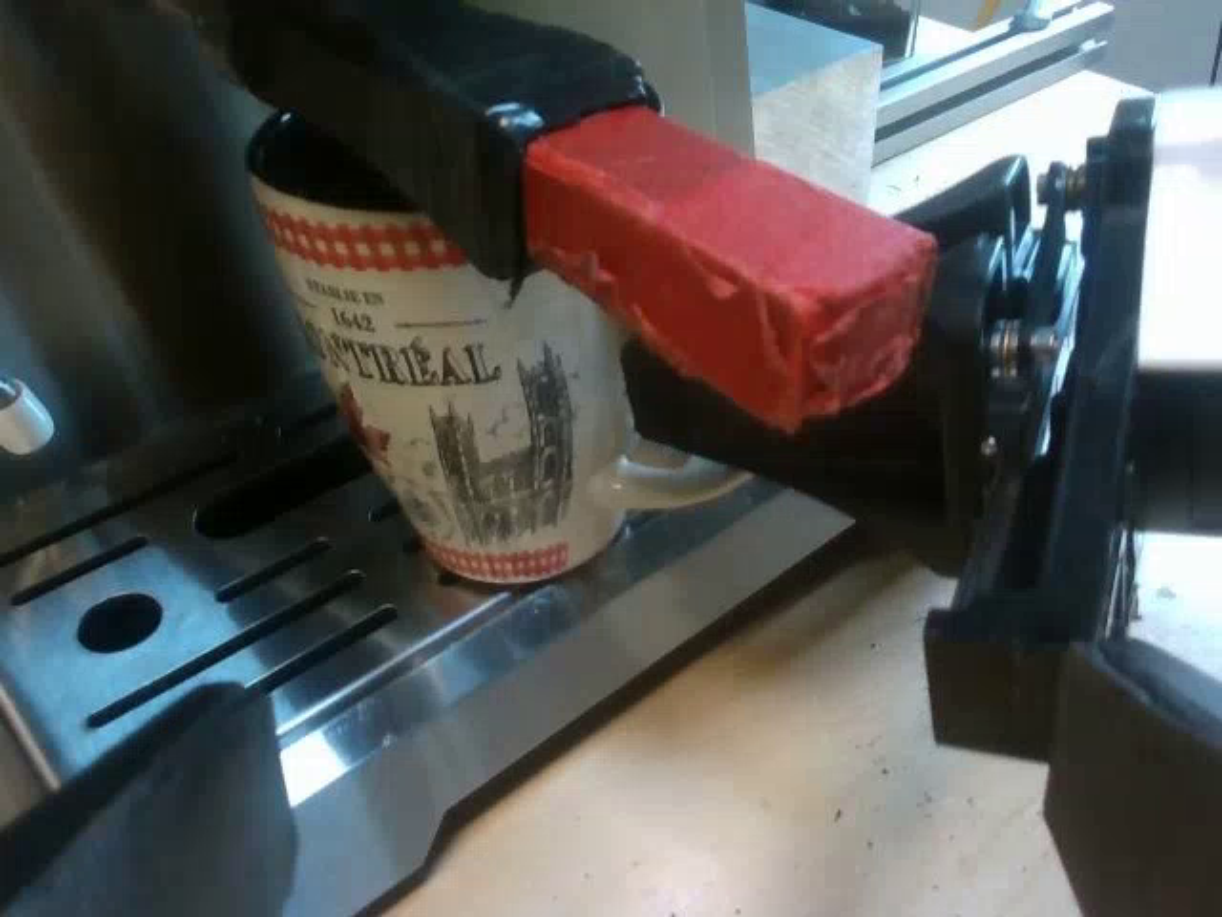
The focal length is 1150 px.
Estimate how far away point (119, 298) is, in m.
0.284
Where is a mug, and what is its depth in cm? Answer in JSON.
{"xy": [482, 392], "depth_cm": 21.5}
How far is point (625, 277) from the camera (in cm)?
12.7
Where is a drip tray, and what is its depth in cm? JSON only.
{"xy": [239, 549], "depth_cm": 27.6}
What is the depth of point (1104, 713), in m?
0.102
